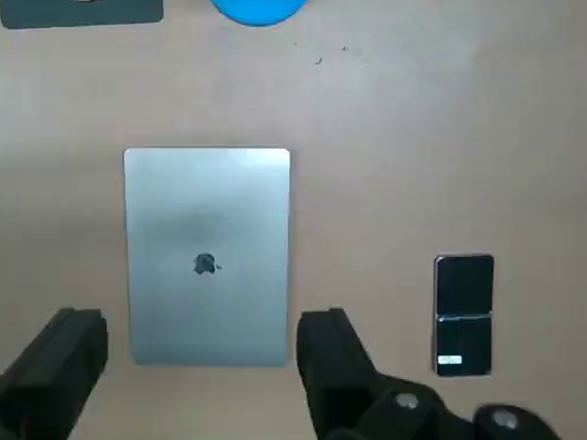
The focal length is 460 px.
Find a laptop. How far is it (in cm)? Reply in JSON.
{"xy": [206, 208], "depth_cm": 59.3}
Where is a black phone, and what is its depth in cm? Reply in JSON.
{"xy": [464, 277], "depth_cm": 59.8}
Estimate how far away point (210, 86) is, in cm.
57.1
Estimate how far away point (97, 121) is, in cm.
58.5
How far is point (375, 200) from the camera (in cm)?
58.6
